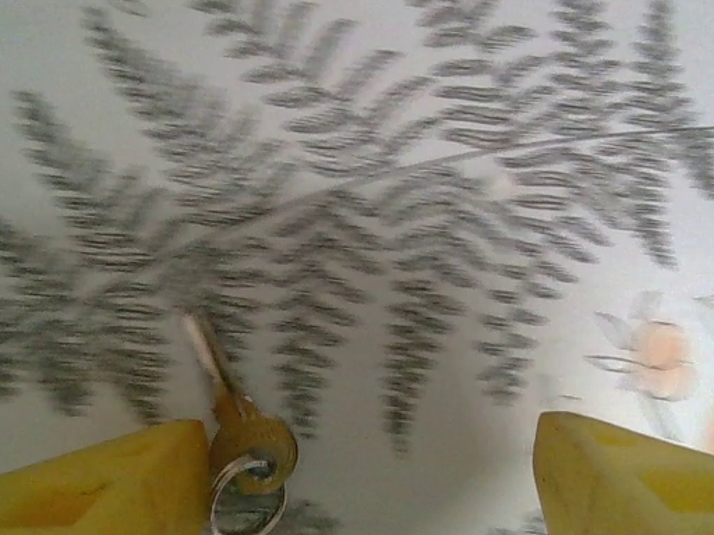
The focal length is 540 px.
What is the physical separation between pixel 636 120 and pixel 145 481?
0.363 ft

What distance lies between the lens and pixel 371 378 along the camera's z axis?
0.103 metres

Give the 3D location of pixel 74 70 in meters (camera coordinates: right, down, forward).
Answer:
(-0.048, -0.033, 0.090)

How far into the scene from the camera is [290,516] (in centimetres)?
10.2

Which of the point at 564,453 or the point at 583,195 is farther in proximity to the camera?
the point at 583,195

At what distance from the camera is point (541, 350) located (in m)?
0.109

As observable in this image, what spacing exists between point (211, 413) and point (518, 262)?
0.064 meters

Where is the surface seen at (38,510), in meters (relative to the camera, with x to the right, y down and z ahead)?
(-0.042, 0.032, 0.073)

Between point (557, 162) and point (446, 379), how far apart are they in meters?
0.048

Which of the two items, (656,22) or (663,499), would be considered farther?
(656,22)

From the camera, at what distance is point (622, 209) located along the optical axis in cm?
11.1

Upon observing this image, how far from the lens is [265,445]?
0.096 m

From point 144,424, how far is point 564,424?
0.070 metres

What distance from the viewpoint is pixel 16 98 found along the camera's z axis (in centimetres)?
8.9

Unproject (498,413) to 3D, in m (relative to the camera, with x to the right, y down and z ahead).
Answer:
(0.028, 0.029, 0.108)

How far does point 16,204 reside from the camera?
90mm

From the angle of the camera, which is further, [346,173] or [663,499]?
[346,173]

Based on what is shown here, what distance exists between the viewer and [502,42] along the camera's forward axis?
0.340 ft

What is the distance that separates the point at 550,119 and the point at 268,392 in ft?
0.249

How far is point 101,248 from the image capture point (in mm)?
93

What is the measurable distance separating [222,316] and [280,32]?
0.052 m
